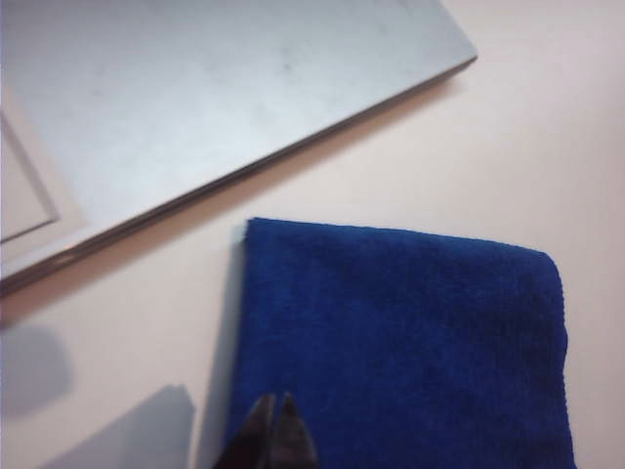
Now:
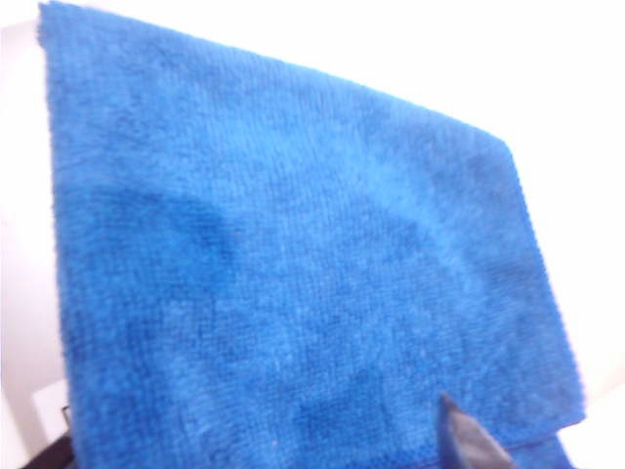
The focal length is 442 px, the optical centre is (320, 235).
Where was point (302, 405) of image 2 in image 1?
out of view
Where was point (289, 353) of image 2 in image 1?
out of view
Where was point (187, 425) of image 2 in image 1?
out of view
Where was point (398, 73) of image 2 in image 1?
out of view
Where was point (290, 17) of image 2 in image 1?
out of view
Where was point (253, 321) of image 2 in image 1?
out of view
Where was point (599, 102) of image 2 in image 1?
out of view
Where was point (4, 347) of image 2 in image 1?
out of view
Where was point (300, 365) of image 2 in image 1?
out of view
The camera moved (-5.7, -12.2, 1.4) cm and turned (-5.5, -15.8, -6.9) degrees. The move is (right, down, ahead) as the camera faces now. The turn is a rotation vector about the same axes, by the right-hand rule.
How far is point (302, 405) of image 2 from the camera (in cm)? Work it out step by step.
Match in image 1: out of view, so can't triangulate
Depth ≈ 12.0 cm
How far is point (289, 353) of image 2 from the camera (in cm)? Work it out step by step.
Match in image 1: out of view, so can't triangulate
Depth ≈ 12.2 cm
